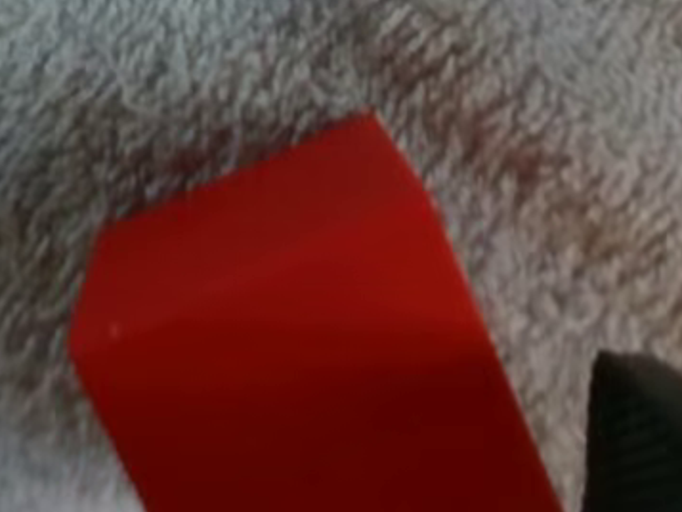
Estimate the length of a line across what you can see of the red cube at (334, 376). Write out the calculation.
Actual span: about 3.6 cm
Opposite edges: (126, 469), (477, 314)
Span in the image = sqrt((477 - 126)^2 + (469 - 314)^2) = 384 px
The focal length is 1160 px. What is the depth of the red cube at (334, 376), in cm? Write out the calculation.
Distance from the camera = focal length * actual span / span in the image = 1160 * 3.6 / 384 = 10.9 cm
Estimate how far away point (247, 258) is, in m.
0.109
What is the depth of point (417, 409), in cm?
10.7
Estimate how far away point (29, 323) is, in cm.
14.6
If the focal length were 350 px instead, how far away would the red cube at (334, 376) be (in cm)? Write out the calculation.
Distance from the camera = focal length * actual span / span in the image = 350 * 3.6 / 384 = 3.3 cm
